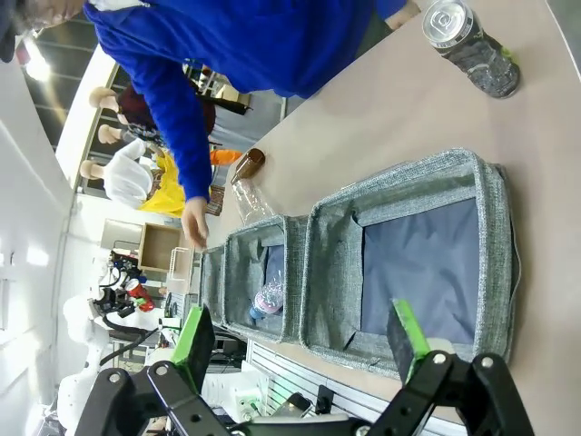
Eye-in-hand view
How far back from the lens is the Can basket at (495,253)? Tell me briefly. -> Depth: 24.8 centimetres.
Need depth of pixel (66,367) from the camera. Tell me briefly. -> Around 396.2 centimetres.
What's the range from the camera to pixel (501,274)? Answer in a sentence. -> Pixel (501,274) sits about 24.6 centimetres away.
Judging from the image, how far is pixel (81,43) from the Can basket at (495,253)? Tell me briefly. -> Around 608.9 centimetres, point to point.
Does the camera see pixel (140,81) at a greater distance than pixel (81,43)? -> no
